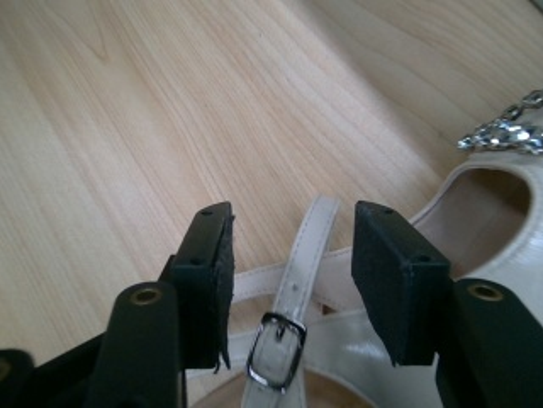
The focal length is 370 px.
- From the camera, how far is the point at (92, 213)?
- about 7.1 inches
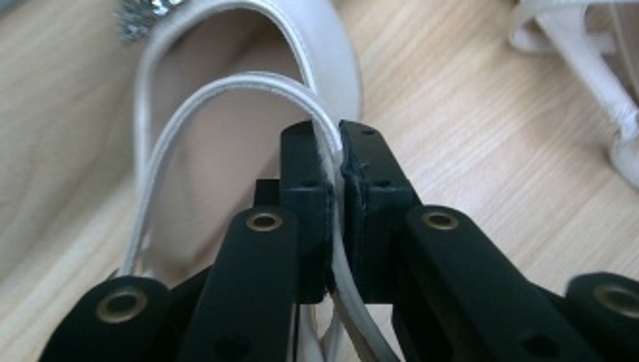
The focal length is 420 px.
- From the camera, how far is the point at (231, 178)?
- about 6.7 inches
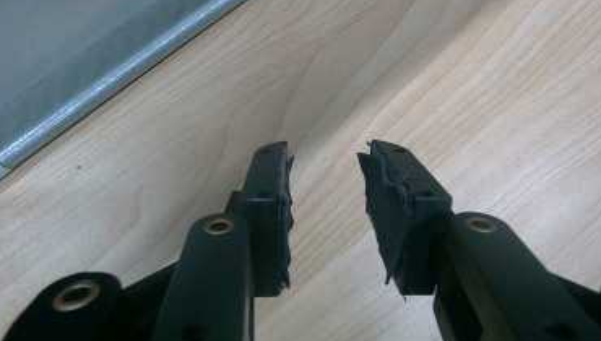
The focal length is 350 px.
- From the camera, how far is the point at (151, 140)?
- about 6.9 inches
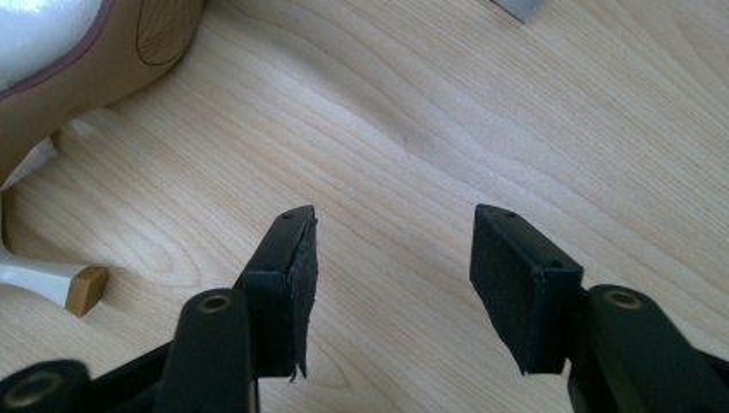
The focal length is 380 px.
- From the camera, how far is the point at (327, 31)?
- about 6.9 inches
